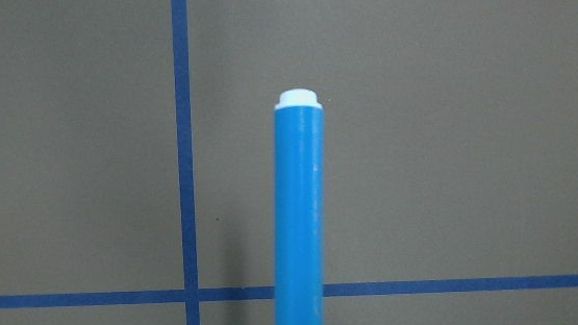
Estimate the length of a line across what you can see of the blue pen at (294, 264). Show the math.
True size ≈ 1.3 cm
Edges: (275, 264), (322, 264)
Apparent size = 322 - 275 = 47 px
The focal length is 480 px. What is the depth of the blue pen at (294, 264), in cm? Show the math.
Depth = focal length × true size / apparent size = 480 × 1.3 / 47 = 13.3 cm
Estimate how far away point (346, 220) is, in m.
0.350
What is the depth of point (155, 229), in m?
0.347
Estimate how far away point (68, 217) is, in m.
0.343
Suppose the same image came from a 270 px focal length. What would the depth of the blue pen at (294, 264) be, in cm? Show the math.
Depth = focal length × true size / apparent size = 270 × 1.3 / 47 = 7.5 cm
